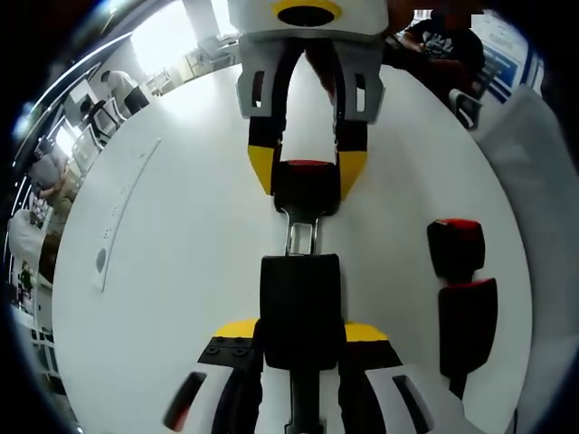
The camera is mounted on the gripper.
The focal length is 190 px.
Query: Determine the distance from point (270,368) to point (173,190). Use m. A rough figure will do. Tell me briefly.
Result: It's about 0.21 m.
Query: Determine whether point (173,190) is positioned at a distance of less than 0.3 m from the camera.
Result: yes
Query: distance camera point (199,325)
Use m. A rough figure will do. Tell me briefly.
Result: Point (199,325) sits about 0.12 m away.
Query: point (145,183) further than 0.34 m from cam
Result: no
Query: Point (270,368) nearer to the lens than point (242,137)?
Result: yes
